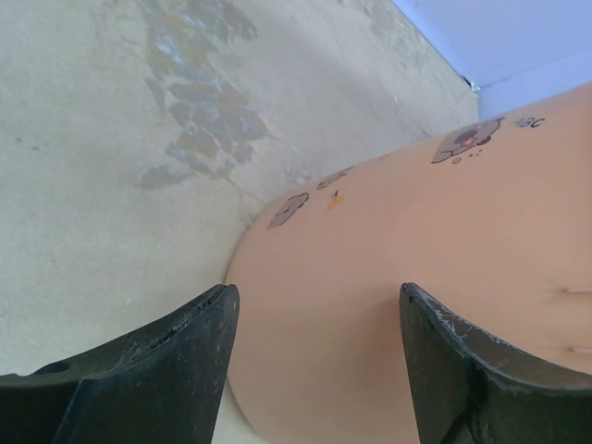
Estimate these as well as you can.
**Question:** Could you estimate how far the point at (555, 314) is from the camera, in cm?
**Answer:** 11.0 centimetres

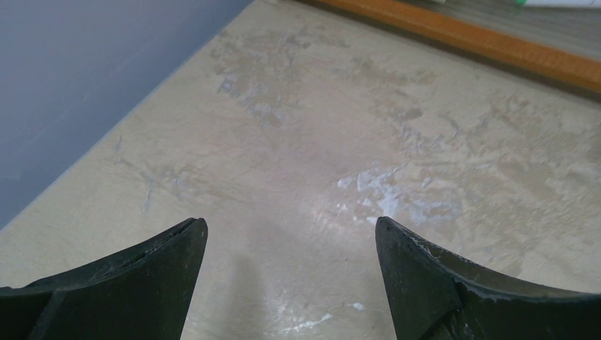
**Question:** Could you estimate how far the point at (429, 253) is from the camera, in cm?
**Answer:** 9.5 centimetres

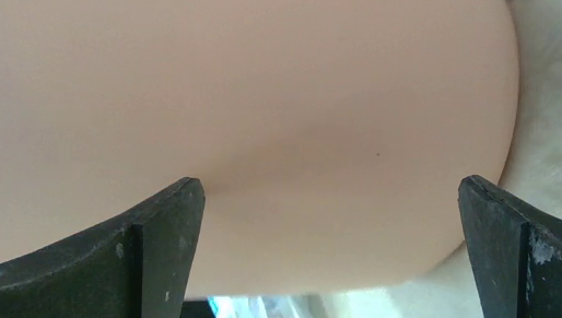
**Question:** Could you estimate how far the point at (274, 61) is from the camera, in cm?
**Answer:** 15.1 centimetres

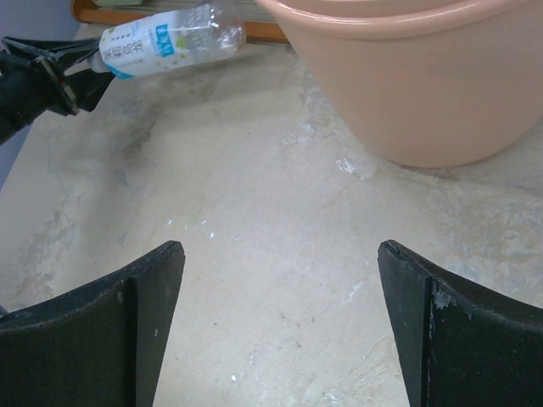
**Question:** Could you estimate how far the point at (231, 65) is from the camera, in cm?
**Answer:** 52.0 centimetres

